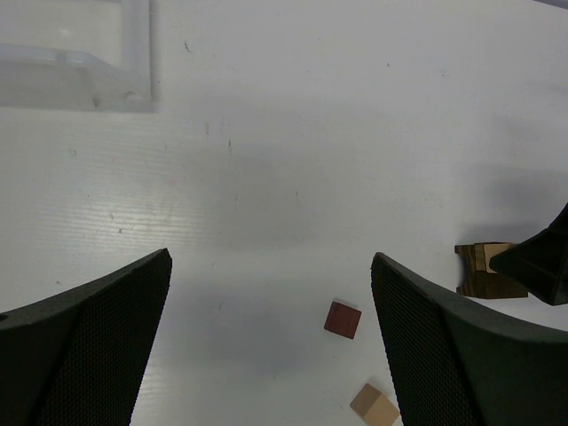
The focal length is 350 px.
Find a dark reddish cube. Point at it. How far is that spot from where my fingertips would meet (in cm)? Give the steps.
Where the fingertips would meet: at (268, 256), depth ≈ 14.9 cm
Dark reddish cube: at (342, 321), depth ≈ 35.0 cm
Ahead = object depth − fingertip depth = 35.0 − 14.9 = 20.1 cm
Right of the fingertips ≈ 6.6 cm
Down from the fingertips ≈ 9.0 cm
Total distance = √(ahead² + right² + down²) = √(20.1² + 6.6² + 9.0²) = 23.0 cm
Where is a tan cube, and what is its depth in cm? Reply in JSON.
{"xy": [374, 407], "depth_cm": 33.2}
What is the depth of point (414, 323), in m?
0.098
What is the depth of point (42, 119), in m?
0.309
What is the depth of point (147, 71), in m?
0.330
